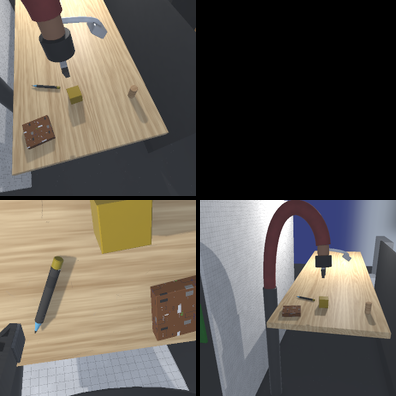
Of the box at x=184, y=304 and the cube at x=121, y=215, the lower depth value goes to the cube.
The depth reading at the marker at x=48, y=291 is 291 millimetres.
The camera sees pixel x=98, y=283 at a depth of 312 millimetres.
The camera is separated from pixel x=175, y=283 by 327 millimetres.
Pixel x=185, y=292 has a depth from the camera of 320 millimetres.
